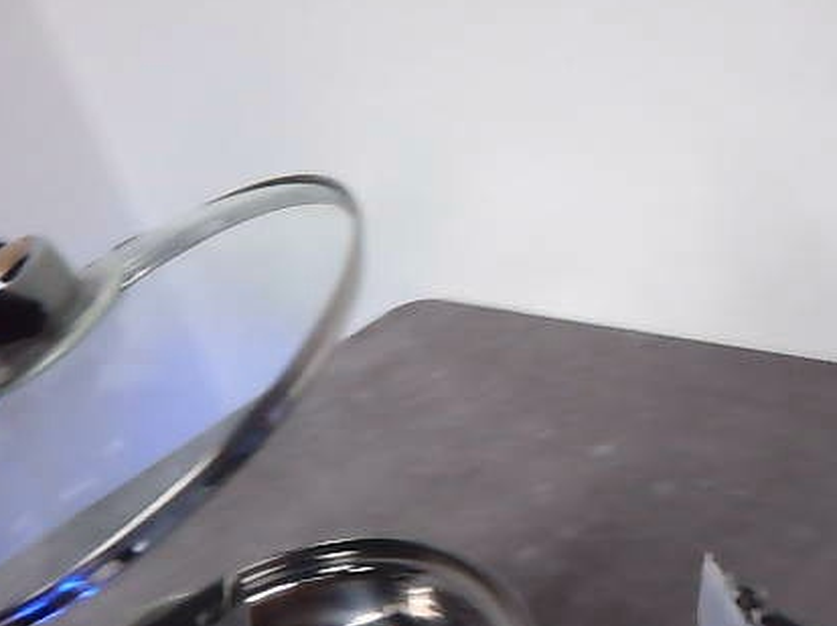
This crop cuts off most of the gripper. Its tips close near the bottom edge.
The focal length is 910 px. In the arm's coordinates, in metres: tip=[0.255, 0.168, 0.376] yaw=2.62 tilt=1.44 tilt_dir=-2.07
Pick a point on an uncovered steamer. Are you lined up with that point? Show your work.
Uncovered steamer: at (426, 622)
Spot straight below the gripper: below the image
Offset right in the image ≈ -0.070 m
Offset up in the image ≈ 0.296 m
Image right, in the arm's axes = (cos(yaw), sin(yaw)) = (cos(2.62), sin(2.62)) = (-0.867, 0.498)
Image up, in the arm's axes = (-sin(yaw), cos(yaw)) = (-0.498, -0.867)
Move = offset right × image right + offset up × image up = -0.070 × (-0.867, 0.498) + 0.296 × (-0.498, -0.867) = (-0.087, -0.291) m
New position = tip + move = (0.255, 0.168) + (-0.087, -0.291) = (0.168, -0.123) m
Distance to move = √((-0.087)² + (-0.291)²) = 0.304 m
Lined up (within 0.02 m)? 0.304 ≥ 0.02, so no
